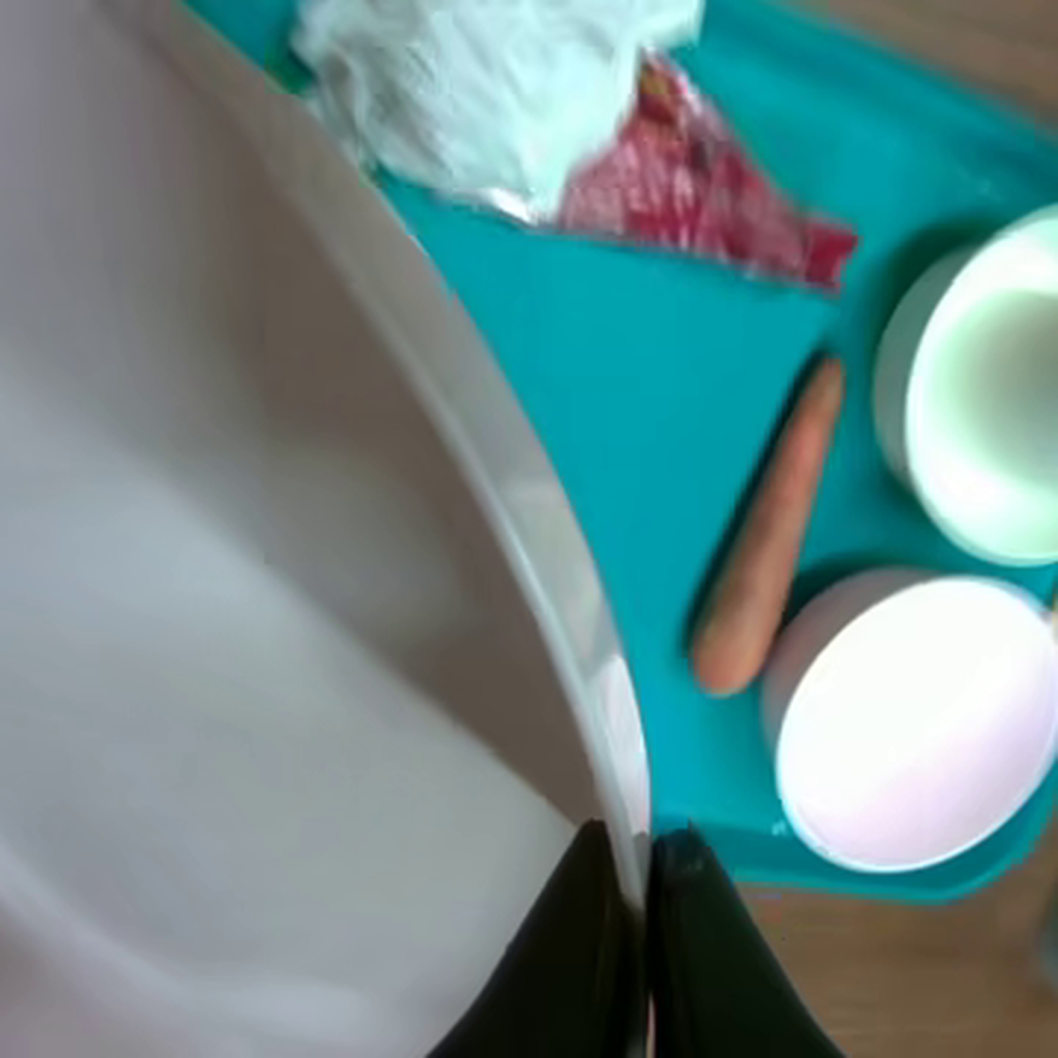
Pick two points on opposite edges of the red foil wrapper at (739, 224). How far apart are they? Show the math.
Physical span ≈ 8.3 cm
Edge pixels: (616, 147), (837, 286)
Apparent span = √((837 - 616)² + (286 - 147)²) = 261 px
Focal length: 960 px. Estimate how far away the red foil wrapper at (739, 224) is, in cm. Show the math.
Depth = focal length × physical span / apparent span = 960 × 8.3 / 261 = 30.5 cm
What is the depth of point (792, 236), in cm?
30.2
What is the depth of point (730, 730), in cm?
38.4
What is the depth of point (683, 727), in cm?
37.7
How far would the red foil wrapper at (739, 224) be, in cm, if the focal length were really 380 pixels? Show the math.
Depth = focal length × physical span / apparent span = 380 × 8.3 / 261 = 12.1 cm
